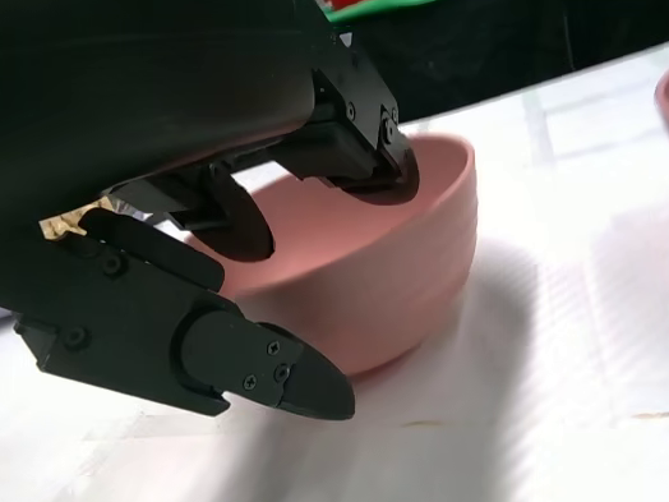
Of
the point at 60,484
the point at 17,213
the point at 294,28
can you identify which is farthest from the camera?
the point at 60,484

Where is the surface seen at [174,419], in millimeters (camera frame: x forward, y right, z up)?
(207, -66, -70)

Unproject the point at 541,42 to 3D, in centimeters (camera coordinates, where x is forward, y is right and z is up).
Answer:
(74.9, 30.6, 30.8)

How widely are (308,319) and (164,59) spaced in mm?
87

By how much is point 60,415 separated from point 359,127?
219mm

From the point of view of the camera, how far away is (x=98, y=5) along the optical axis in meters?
0.060

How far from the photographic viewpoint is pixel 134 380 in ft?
0.289

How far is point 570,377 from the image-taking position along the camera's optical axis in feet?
0.486

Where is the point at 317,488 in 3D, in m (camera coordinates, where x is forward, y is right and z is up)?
(0.148, -0.005, -0.070)

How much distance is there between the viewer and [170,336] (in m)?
0.093

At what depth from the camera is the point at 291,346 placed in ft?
0.368

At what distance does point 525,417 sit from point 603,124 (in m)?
0.238

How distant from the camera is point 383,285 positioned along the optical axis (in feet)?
0.464

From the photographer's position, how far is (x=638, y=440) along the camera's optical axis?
0.123 metres

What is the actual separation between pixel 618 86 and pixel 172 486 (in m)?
0.378

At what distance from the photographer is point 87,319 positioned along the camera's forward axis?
3.22 inches

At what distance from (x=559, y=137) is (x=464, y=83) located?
20.45 inches

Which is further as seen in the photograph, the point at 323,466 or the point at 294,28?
the point at 323,466

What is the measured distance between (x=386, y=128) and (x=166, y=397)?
85 millimetres

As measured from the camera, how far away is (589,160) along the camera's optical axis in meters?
0.275

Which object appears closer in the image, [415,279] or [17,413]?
[415,279]

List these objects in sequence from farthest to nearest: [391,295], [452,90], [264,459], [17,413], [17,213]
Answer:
[452,90] → [17,413] → [264,459] → [391,295] → [17,213]

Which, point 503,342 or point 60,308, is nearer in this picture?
point 60,308
